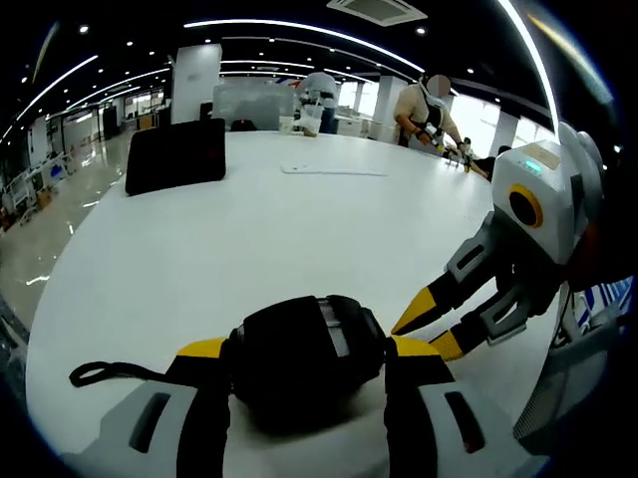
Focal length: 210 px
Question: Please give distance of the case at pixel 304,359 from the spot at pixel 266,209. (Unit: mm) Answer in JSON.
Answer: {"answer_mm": 270}

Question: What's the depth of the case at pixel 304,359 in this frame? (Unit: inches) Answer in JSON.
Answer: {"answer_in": 3.0}

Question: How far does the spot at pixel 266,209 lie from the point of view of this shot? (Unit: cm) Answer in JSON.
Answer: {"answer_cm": 31.8}

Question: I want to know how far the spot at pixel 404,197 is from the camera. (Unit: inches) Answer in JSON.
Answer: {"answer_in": 17.7}

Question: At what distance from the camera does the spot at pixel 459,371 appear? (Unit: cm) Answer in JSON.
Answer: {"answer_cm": 14.7}

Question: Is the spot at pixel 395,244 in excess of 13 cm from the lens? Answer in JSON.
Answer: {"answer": true}

